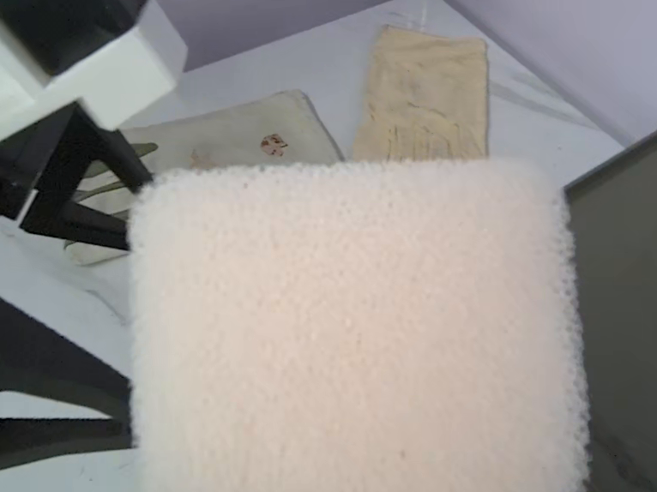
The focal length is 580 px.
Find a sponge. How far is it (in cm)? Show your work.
Position in the image: (364, 422)
Endpoints: (137, 456), (585, 447)
Span in pixels = √((585 - 137)² + (456 - 447)²) = 448 px
True span ≈ 6.8 cm
Distance = focal length · true span / span in pixels = 580 · 6.8 / 448 = 8.8 cm
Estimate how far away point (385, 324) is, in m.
0.087
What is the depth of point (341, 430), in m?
0.085
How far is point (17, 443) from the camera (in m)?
0.189
